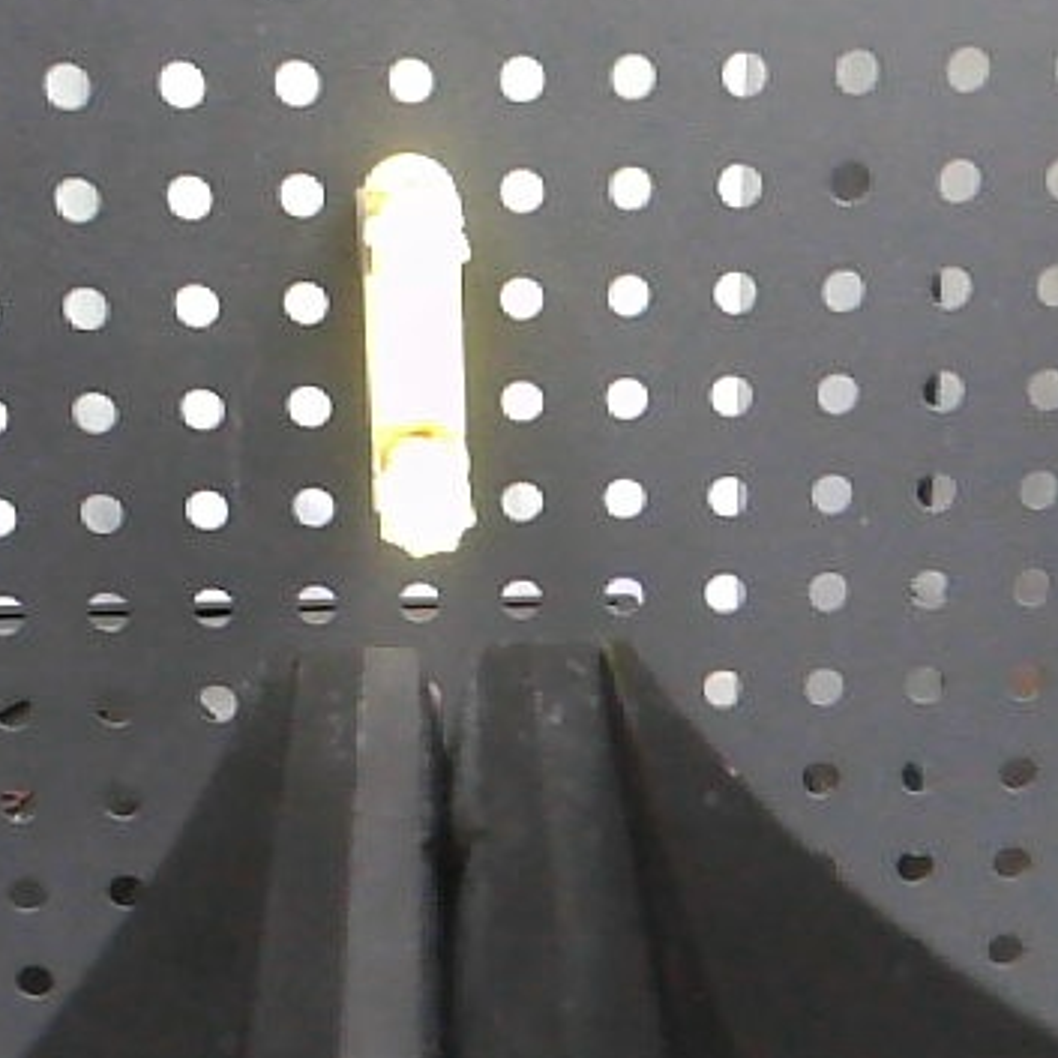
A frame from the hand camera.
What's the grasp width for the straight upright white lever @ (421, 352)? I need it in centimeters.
~1.3 centimeters.

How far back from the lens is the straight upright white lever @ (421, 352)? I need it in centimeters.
~20.3 centimeters.

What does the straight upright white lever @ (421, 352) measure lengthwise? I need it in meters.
~0.057 meters.

